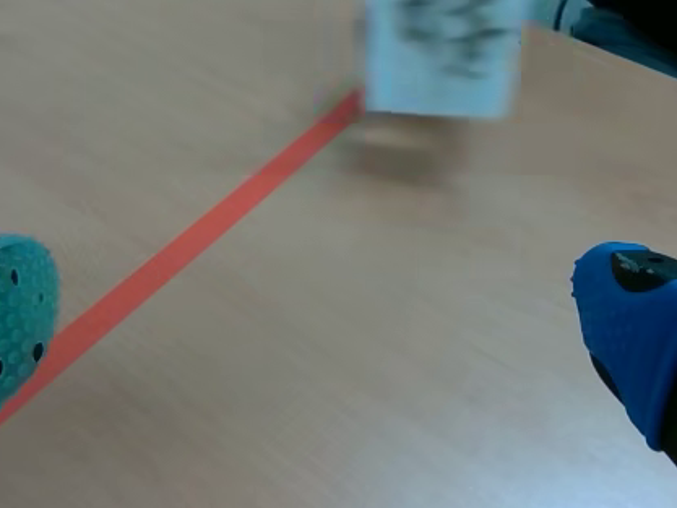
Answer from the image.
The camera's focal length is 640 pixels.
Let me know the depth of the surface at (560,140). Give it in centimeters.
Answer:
48.7 cm
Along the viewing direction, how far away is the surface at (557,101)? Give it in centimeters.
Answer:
51.9 cm
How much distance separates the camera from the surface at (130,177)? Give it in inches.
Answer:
17.2 in
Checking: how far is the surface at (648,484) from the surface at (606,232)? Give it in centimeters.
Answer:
17.5 cm
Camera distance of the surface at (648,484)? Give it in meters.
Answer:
0.313 m
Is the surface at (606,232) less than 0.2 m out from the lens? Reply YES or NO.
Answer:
NO
